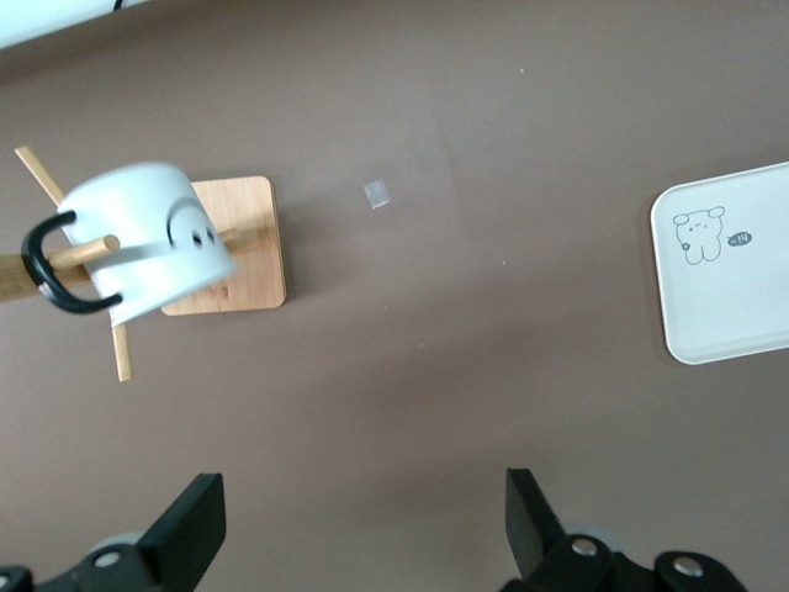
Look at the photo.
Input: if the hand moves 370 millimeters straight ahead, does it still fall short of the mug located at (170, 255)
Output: No
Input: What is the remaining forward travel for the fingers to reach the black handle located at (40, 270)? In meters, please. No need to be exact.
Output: 0.12 meters
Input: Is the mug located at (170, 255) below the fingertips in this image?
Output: No
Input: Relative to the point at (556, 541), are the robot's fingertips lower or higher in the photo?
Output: Higher
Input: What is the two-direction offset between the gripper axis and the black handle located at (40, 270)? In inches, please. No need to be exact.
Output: Left by 8 inches / up by 3 inches
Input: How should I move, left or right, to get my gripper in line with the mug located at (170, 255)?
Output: Left
